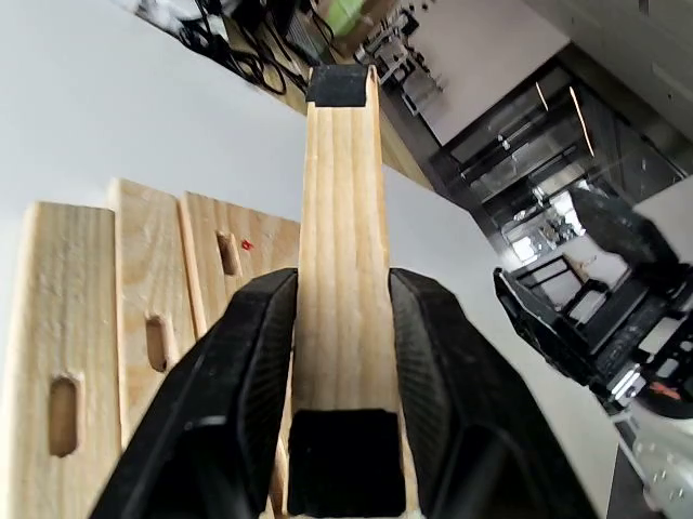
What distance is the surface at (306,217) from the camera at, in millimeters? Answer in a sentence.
The camera sees the surface at (306,217) at a depth of 114 millimeters.
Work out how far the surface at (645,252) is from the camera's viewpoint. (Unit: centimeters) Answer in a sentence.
Relative to the camera, the surface at (645,252) sits at a depth of 18.0 centimeters.
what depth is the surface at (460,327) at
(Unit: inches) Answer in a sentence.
The distance from the camera to the surface at (460,327) is 2.6 inches.
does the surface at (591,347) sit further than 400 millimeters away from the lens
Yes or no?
no
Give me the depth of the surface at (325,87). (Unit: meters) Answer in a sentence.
The surface at (325,87) lies at roughly 0.142 meters from the camera.
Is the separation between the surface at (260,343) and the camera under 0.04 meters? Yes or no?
no
